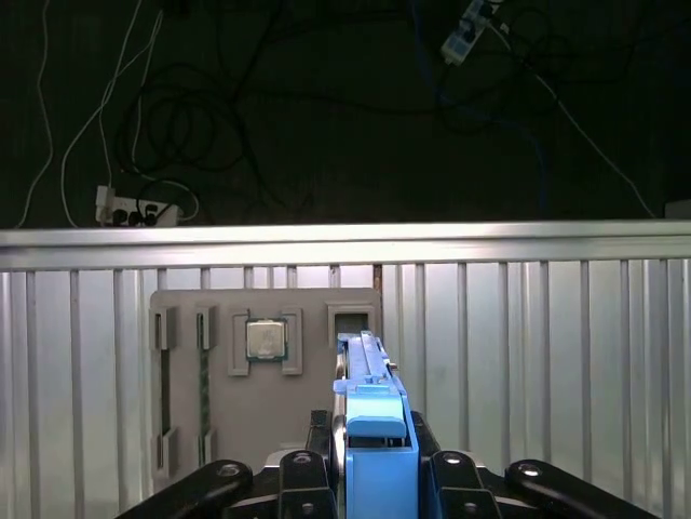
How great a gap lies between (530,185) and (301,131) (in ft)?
2.278

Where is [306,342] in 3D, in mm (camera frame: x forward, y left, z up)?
(387, 36, -70)

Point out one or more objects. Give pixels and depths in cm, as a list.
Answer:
- processor chip (267,341): 37.6 cm
- disk (369,395): 14.2 cm
- grey fixture plate (265,423): 38.8 cm
- slatted metal table (540,358): 40.6 cm

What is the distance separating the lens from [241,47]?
4.023ft

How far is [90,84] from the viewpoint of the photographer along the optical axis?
4.016ft

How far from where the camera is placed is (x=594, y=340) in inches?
16.05

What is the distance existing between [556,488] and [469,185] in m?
1.232

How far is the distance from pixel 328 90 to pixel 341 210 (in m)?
0.350

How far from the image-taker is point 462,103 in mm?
1250

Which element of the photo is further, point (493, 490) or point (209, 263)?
point (209, 263)

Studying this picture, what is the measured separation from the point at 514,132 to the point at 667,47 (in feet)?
1.766

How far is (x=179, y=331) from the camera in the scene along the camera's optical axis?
382 mm

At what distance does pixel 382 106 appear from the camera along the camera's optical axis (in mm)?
1241

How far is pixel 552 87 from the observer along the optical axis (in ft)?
4.131

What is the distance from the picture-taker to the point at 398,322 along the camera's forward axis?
0.402 m

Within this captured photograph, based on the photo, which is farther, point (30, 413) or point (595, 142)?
point (595, 142)

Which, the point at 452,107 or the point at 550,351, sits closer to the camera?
the point at 550,351

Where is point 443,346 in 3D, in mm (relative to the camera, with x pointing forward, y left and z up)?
(402, -92, -77)
